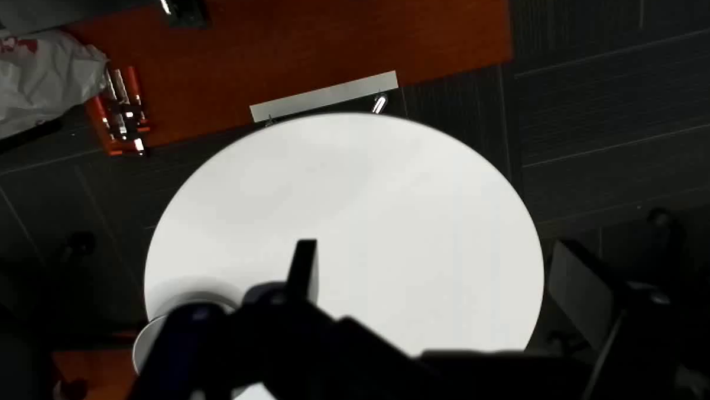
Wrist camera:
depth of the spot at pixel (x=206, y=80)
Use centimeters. 124.5
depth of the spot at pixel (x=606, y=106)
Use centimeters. 138.5
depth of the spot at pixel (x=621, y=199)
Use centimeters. 151.9
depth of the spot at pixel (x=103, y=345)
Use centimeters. 152.6
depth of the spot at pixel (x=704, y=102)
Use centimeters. 139.9
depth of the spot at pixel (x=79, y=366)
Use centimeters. 161.5
